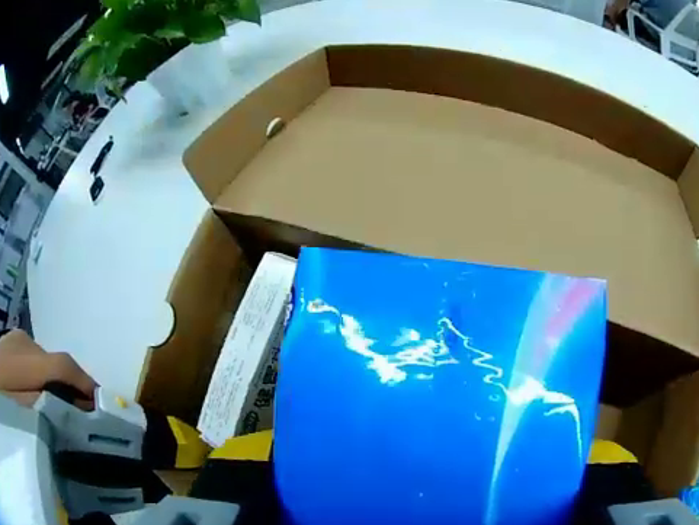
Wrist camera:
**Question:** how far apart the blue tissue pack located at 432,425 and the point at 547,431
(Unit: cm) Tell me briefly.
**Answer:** Around 2.9 centimetres.

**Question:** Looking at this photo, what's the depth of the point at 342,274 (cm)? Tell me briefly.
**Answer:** Approximately 7.8 centimetres.

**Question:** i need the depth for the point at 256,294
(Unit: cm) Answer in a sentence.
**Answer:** It's 16.4 centimetres away.

